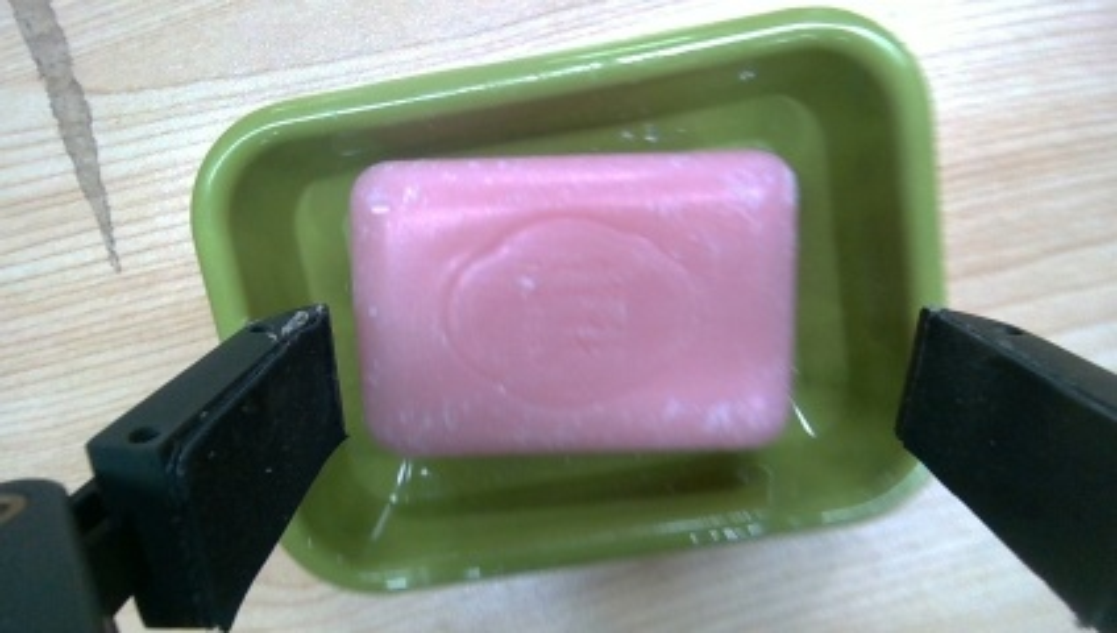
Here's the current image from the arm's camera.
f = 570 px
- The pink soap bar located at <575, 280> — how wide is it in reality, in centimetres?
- About 4.9 centimetres.
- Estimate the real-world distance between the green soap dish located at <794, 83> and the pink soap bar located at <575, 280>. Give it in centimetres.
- About 5.6 centimetres.
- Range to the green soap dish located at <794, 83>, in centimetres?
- About 10.4 centimetres.
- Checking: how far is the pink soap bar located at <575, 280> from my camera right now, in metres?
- About 0.093 metres.
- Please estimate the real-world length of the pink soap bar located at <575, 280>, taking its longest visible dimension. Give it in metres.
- About 0.071 metres.
